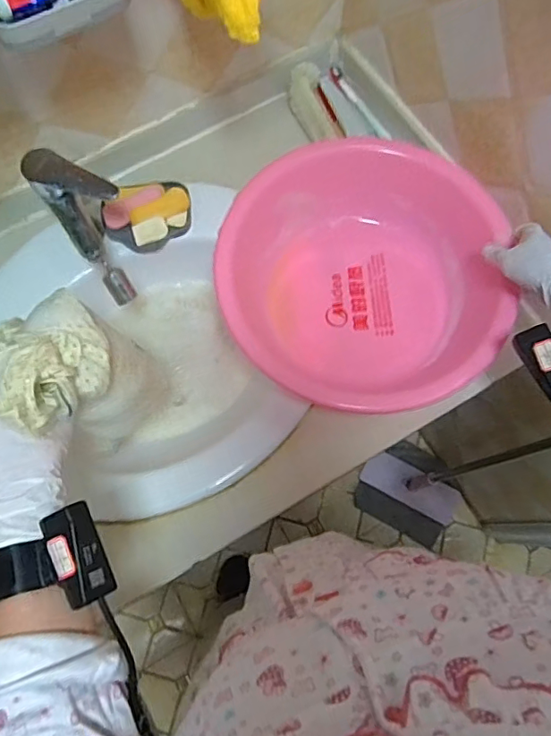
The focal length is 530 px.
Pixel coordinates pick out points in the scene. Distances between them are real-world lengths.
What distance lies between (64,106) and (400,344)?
51.1 cm

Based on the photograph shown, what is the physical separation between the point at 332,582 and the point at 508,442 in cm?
74.8

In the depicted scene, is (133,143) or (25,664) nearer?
(25,664)

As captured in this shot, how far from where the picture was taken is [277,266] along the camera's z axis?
690 mm

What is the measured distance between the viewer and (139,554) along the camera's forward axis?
61.6 centimetres

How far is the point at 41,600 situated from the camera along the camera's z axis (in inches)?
14.94

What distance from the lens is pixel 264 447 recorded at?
0.666 m

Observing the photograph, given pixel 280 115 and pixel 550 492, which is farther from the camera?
pixel 550 492

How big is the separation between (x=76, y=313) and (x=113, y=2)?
27.8 centimetres

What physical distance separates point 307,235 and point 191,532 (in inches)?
16.05

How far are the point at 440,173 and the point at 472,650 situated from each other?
0.570 metres

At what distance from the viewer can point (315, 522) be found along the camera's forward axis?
1.347m

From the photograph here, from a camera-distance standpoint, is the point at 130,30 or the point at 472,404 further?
the point at 472,404

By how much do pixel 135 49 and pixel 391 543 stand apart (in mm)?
1174

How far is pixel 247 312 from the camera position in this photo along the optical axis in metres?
0.608

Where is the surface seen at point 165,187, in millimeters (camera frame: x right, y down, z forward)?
(-154, -253, 747)

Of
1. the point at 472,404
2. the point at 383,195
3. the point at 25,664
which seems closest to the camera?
the point at 25,664

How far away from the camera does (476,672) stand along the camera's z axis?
0.236 meters

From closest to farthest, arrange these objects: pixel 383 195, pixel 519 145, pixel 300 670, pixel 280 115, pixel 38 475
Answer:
pixel 300 670 → pixel 38 475 → pixel 519 145 → pixel 383 195 → pixel 280 115

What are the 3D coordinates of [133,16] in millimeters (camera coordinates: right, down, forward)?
(-159, -395, 598)

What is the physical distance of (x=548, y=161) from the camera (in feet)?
1.880

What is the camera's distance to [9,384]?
42.1 centimetres

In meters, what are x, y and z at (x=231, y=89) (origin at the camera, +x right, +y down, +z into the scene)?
(-0.064, -0.402, 0.770)
